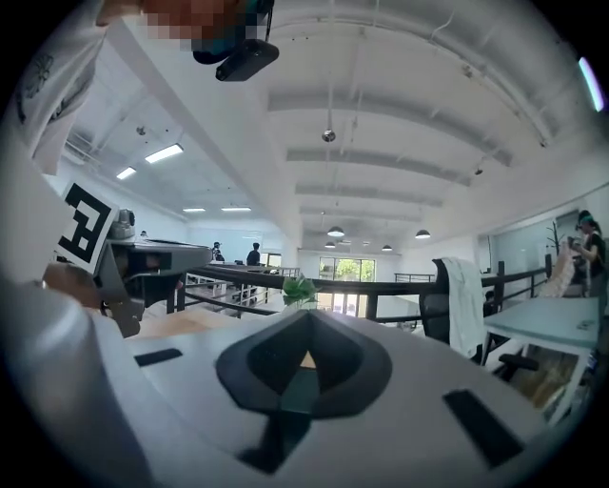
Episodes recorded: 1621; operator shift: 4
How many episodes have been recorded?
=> A total of 1621 episodes have been recorded.
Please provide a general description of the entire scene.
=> The photo is a fisheye view of a bright, spacious interior with a high white ceiling, hanging lamps and dark railings. A pale surface with a dark, pointed gripper-like shape fills the foreground, with a black-and-white square marker to the left and a chair draped with a white cloth to the right. Several people are visible in the background, along with a window showing greenery outside.
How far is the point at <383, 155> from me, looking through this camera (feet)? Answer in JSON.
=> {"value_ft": 9.8}
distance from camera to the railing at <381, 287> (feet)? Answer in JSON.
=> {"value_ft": 2.6}
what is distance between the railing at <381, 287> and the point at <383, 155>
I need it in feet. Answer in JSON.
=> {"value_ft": 11.5}
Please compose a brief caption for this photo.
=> A fisheye view from a gripper shows a bright, high-ceilinged workspace with dark railings and desks.
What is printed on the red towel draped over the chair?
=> The cloth on the chair is white, not red.
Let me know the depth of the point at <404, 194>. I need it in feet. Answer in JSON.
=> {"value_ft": 14.4}
